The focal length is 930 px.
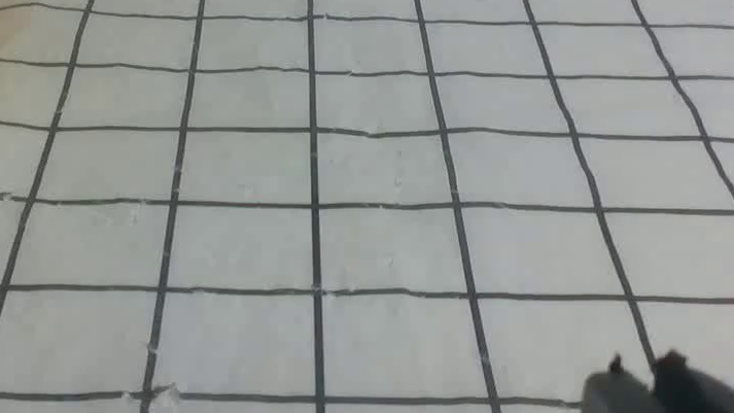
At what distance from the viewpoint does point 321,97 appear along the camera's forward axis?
1.216 feet

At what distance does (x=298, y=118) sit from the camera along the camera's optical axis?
359 mm

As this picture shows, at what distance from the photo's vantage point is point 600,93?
0.380 metres

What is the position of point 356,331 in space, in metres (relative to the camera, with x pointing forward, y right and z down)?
(0.283, -0.003, 0.038)

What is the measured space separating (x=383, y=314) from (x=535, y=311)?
0.152 ft

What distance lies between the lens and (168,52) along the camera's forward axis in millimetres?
389

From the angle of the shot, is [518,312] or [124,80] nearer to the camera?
[518,312]

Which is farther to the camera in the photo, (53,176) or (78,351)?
(53,176)

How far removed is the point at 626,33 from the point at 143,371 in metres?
0.258

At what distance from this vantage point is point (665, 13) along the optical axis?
427mm

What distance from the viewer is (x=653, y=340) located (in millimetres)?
288

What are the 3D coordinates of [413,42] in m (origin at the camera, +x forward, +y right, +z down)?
(0.402, 0.019, -0.070)

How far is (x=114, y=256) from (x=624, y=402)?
0.217 m

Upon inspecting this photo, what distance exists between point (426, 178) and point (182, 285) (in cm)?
9.8

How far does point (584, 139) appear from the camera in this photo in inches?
14.06

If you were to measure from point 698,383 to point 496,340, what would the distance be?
16.7 centimetres

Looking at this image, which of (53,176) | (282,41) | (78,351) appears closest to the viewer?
(78,351)

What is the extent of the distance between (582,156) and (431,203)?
0.062 metres

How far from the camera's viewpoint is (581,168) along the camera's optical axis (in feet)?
1.132

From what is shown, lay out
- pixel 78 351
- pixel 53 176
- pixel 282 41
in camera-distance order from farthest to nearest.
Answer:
pixel 282 41 → pixel 53 176 → pixel 78 351

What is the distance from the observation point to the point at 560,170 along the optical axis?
343 mm

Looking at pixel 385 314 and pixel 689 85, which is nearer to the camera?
pixel 385 314

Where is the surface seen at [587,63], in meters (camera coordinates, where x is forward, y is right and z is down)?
(0.395, 0.089, -0.059)
